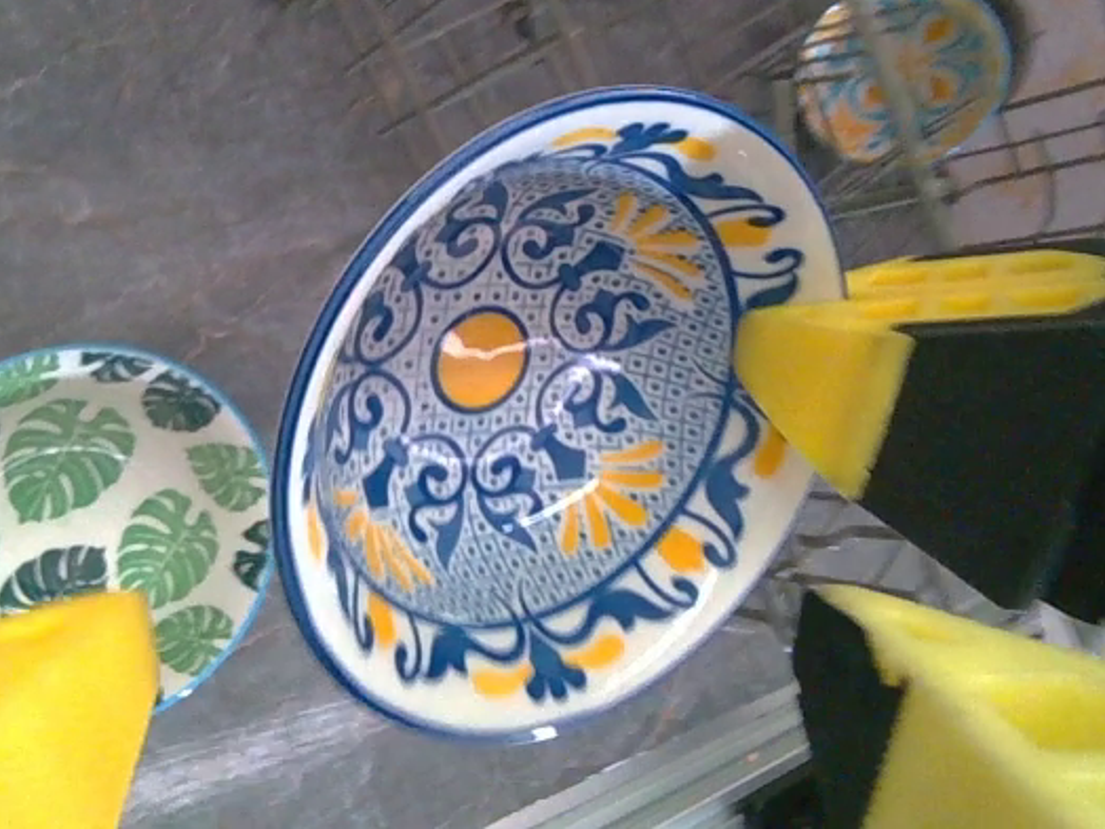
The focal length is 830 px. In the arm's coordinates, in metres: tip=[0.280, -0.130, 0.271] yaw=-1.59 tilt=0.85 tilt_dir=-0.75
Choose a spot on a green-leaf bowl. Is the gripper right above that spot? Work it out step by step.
Green-leaf bowl: pixel (57, 503)
Going straight down, the gripper lands at: (313, 585)
Gap right in the picture ≈ 0.001 m
Gap up in the picture ≈ 0.001 m
Picture right, in the arm's axes = (cos(yaw), sin(yaw)) = (cos(-1.59), sin(-1.59)) = (-0.019, -1.000)
Picture up, in the arm's axes = (-sin(yaw), cos(yaw)) = (1.000, -0.019)
Move = gap right × picture right + gap up × picture up = 0.001 × (-0.019, -1.000) + 0.001 × (1.000, -0.019) = (0.001, -0.001) m
Target = tip + move = (0.280, -0.130) + (0.001, -0.001) = (0.281, -0.131) m
Distance to move = √(0.001² + (-0.001)²) = 0.001 m
Lined up (within 0.02 m)? 0.001 < 0.02, so yes
